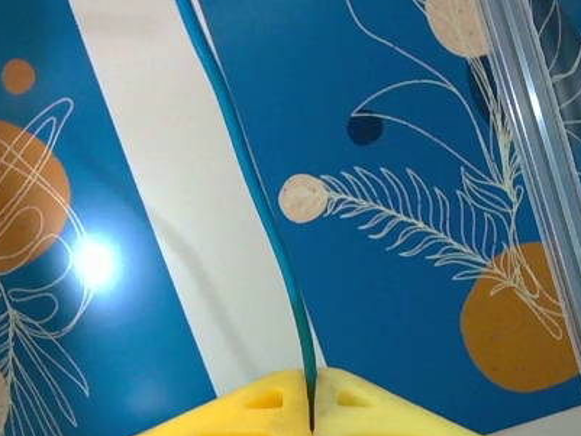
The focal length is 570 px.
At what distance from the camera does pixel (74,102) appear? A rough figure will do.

Around 0.58 meters.

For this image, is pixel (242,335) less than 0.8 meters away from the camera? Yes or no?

Yes

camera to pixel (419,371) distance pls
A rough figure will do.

It's 0.61 meters away.

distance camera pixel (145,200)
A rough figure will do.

I'd estimate 0.59 meters.

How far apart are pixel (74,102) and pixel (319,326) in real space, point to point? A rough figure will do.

Approximately 0.34 meters.

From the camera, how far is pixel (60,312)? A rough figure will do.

That's 0.62 meters.

